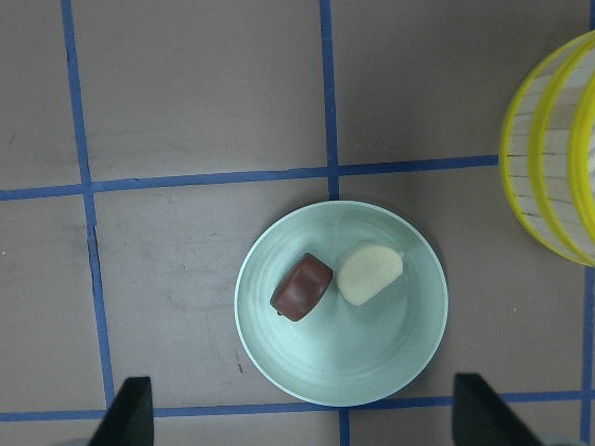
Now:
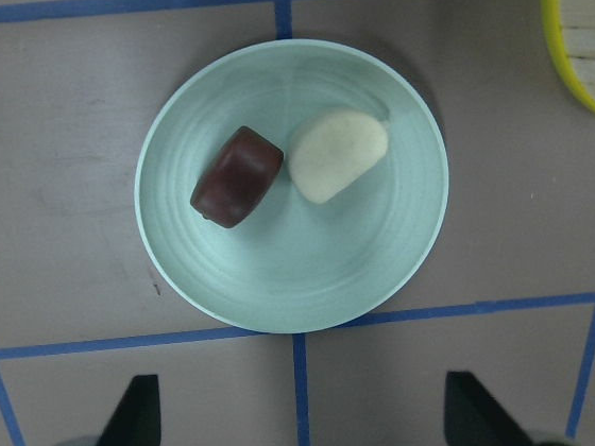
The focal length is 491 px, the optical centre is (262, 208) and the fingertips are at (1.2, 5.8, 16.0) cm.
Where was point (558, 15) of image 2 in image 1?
[511, 187]
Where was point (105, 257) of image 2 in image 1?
[207, 342]
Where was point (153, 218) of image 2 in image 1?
[244, 313]
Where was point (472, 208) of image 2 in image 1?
[469, 317]
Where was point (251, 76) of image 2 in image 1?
[312, 221]
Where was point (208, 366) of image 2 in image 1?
[274, 435]
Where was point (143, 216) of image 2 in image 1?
[238, 311]
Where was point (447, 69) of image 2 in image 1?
[443, 220]
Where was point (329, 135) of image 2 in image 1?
[363, 259]
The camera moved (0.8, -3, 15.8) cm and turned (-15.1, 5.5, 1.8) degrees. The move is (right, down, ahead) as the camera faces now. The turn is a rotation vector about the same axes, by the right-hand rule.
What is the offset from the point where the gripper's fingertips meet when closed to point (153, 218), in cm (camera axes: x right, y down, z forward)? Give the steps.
Same point in image 1: (244, 313)
Lens distortion: small
Without the rotation = (244, 313) rotated by (15.1, -5.5, -1.8) degrees = (198, 183)
Shift in x = 198 - 153 = 45 px
Pixels from centre = 198 - 262 = -64 px
Depth = (focal length · move right - pixels from centre · move ahead) / shift = (491 · 0.8 - (-64) · 15.8) / 45 = (392.8 - (-1011.2)) / 45 = 1404 / 45 = 31.2 cm
Right of the camera = (x - centre x) · depth / focal length = (153 - 262) · 31.2 / 491 = -6.9 cm
Down from the camera = (y - centre y) · depth / focal length = (218 - 208) · 31.2 / 491 = 0.6 cm
From the fingertips = (right, down, depth) - fingertips = (-6.9, 0.6, 31.2) - (1.2, 5.8, 16.0) = (-8.1, -5.2, 15.2) cm
Between the fingers? no
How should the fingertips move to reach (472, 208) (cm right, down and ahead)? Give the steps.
Same point in image 1: (469, 317)
Lens distortion: small
Without the rotation = (469, 317) rotated by (15.1, -5.5, -1.8) degrees = (413, 179)
Shift in x = 413 - 472 = -59 px
Pixels from centre = 413 - 262 = 151 px
Depth = (focal length · move right - pixels from centre · move ahead) / shift = (491 · 0.8 - 151 · 15.8) / (-59) = (392.8 - 2385.8) / (-59) = -1993 / (-59) = 33.8 cm
Right of the camera = (x - centre x) · depth / focal length = (472 - 262) · 33.8 / 491 = 14.5 cm
Down from the camera = (y - centre y) · depth / focal length = (208 - 208) · 33.8 / 491 = 0.0 cm
From the fingertips = (right, down, depth) - fingertips = (14.5, 0.0, 33.8) - (1.2, 5.8, 16.0) = (13.3, -5.8, 17.8) cm
Between the fingers? no
